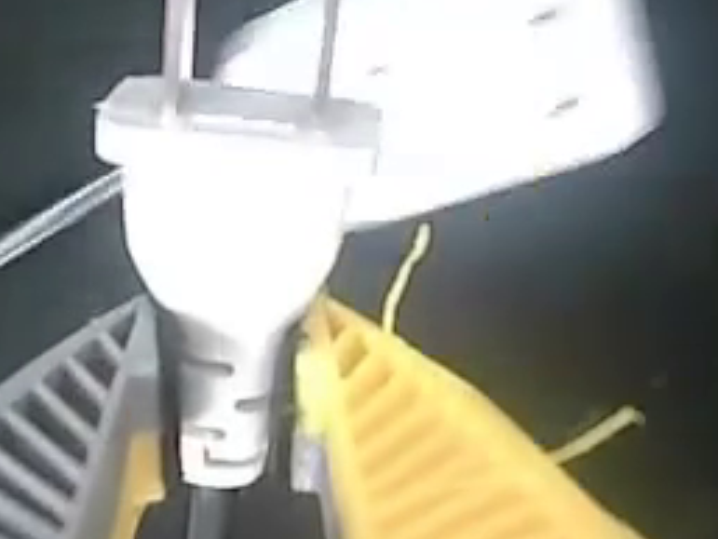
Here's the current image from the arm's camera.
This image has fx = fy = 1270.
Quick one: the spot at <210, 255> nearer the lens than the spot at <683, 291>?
yes
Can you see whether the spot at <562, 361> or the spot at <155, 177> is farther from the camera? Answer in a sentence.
The spot at <562, 361> sits farther back.
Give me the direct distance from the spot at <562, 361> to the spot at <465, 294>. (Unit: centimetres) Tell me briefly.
Straight line: 1.9 cm.
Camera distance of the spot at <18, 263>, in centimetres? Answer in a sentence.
It's roughly 19.2 cm from the lens.
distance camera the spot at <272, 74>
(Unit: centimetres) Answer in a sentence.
Its depth is about 17.8 cm.
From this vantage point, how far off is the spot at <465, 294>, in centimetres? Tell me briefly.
About 19.6 cm from the camera.
